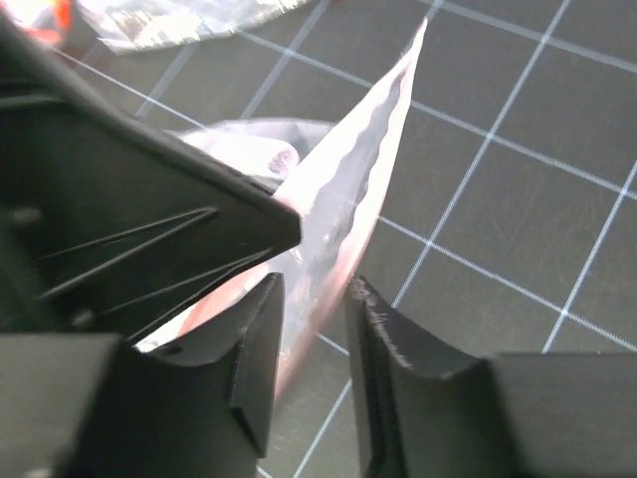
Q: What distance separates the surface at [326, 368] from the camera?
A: That's 30.1 centimetres.
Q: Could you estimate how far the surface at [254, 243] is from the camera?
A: Looks like 12.7 centimetres.
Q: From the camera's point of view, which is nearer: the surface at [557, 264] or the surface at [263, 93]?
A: That would be the surface at [557, 264].
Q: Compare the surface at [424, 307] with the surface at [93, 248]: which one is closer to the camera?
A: The surface at [93, 248], I think.
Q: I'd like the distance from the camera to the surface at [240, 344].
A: Looks like 8.1 centimetres.
